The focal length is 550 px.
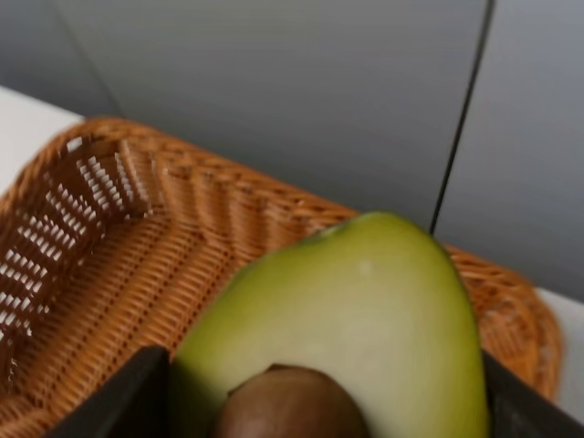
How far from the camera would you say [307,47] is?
44.9 cm

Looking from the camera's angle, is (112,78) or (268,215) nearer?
(268,215)

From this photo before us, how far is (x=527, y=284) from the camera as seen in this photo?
25.4 centimetres

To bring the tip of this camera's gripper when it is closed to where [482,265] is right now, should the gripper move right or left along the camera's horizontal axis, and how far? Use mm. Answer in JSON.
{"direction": "right", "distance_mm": 86}

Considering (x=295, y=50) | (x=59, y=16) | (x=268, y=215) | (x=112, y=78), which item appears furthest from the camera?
(x=112, y=78)

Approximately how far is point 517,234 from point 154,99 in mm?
411

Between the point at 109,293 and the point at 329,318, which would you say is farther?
the point at 109,293

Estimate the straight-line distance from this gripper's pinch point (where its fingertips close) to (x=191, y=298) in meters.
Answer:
0.213

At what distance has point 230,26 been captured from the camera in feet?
1.532

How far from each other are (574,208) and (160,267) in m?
0.350

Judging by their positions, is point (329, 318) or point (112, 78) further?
point (112, 78)

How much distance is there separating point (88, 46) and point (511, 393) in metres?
0.585

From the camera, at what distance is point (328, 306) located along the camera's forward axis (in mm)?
96

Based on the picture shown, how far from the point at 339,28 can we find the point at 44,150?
0.230 m

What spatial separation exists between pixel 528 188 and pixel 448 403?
16.71 inches

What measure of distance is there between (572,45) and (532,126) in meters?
0.073

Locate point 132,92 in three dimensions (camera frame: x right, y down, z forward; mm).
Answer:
(-178, -147, 626)

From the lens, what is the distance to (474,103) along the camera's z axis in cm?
42.0

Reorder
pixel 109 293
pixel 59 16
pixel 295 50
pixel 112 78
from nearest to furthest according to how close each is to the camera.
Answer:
pixel 109 293 < pixel 295 50 < pixel 59 16 < pixel 112 78

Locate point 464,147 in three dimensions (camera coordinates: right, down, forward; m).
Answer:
(0.147, -0.064, 0.465)

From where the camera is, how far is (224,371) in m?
0.099

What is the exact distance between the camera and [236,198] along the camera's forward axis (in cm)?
31.0

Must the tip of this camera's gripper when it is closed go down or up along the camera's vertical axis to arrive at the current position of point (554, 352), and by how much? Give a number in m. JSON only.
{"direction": "down", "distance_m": 0.024}

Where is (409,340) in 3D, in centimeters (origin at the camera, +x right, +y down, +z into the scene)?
(2.0, 2.0, 9.2)

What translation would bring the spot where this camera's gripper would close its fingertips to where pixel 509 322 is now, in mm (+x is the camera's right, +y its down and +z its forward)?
(97, 15, 137)

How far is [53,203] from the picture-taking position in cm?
32.2

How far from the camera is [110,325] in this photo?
32.2cm
